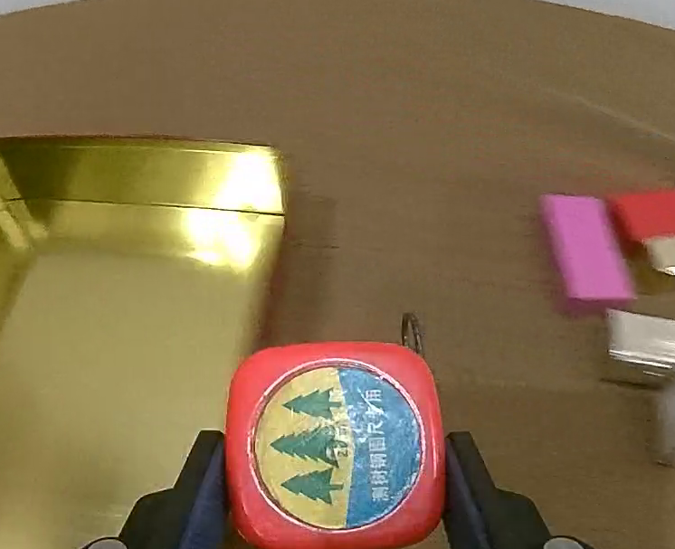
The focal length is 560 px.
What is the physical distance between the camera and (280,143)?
300 millimetres

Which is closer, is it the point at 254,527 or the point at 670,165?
the point at 254,527

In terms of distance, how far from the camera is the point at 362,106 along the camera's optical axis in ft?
1.04

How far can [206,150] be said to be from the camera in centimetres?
23.6

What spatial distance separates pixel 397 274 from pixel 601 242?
0.326 ft

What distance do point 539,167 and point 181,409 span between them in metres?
0.22

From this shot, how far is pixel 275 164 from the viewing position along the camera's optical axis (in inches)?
9.24

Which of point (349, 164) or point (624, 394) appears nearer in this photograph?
point (624, 394)

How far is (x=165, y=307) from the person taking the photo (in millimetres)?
239

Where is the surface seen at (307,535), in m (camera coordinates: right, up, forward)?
(-0.005, -0.047, 0.092)

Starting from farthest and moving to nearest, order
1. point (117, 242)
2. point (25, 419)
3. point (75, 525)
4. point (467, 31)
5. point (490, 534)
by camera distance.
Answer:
point (467, 31)
point (117, 242)
point (25, 419)
point (75, 525)
point (490, 534)

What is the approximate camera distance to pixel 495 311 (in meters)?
0.24

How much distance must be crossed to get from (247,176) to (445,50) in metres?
0.19

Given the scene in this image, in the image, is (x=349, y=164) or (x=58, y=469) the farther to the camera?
(x=349, y=164)

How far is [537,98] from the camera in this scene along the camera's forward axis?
322mm

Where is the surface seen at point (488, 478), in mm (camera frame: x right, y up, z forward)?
(27, -36, 91)

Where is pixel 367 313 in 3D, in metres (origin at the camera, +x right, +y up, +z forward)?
(0.013, -0.017, 0.237)

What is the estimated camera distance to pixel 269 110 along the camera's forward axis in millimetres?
317

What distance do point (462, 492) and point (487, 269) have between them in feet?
0.56

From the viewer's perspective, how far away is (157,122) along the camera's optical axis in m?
0.32

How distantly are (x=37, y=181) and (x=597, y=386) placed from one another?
29.3 centimetres

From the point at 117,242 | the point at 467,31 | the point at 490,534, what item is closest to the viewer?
the point at 490,534

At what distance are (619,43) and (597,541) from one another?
0.36 m
